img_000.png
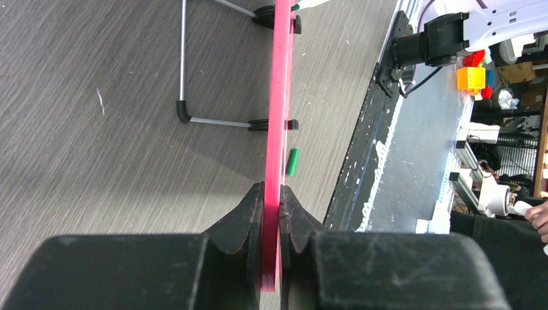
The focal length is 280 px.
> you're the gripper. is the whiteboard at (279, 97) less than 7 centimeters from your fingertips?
yes
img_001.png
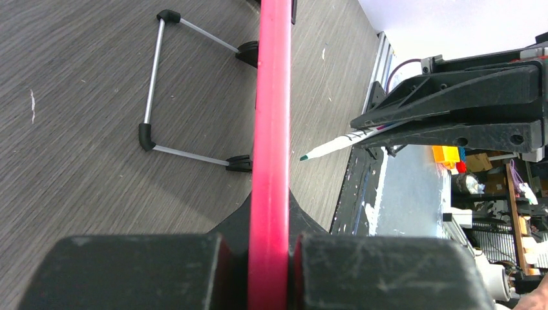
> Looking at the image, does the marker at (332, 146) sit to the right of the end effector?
yes
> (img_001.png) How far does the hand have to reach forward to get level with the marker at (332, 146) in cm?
7.1
